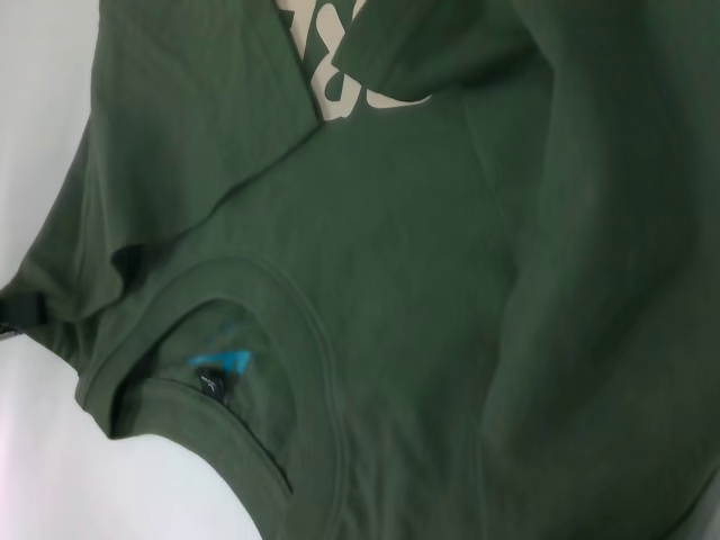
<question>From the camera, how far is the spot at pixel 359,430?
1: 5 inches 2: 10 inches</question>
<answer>2</answer>
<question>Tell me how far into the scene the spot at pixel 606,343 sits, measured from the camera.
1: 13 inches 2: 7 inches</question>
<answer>2</answer>
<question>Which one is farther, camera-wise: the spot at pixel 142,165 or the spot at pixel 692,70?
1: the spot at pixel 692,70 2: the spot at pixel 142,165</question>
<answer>2</answer>
